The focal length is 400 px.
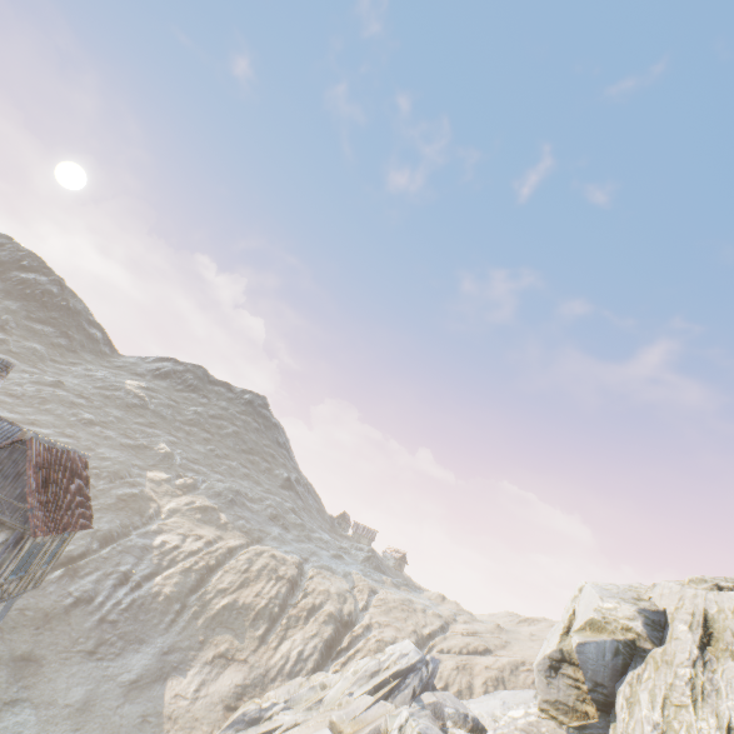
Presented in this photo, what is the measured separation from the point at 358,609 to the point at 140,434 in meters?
50.8

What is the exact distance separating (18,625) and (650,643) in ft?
139

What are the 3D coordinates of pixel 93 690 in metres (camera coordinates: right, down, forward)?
(-19.60, 23.16, 28.40)

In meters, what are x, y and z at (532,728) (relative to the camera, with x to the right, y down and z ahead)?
(9.83, 21.69, 24.47)

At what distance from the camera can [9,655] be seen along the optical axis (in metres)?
27.5

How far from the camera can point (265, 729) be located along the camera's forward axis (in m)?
29.4

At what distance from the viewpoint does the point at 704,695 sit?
17195 millimetres

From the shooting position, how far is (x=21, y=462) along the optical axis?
50.7ft

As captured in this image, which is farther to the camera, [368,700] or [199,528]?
[199,528]

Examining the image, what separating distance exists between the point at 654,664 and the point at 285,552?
163 ft

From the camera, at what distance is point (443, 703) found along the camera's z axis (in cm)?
2818

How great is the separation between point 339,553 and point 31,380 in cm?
6345

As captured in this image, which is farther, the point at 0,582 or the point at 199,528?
the point at 199,528

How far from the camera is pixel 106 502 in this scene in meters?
48.7

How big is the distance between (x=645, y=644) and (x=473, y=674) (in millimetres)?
25822

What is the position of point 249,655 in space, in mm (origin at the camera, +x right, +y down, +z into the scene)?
(-11036, 26977, 37377)

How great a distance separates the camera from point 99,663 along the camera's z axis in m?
30.7

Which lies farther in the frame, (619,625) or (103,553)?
(103,553)

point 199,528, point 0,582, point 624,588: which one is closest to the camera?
point 0,582

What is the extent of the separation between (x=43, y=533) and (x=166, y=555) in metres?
35.3

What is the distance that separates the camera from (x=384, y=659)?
33560 mm

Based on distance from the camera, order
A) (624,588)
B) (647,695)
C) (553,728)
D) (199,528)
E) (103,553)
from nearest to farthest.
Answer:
(647,695) → (553,728) → (624,588) → (103,553) → (199,528)

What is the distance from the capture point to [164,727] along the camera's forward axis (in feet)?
92.4
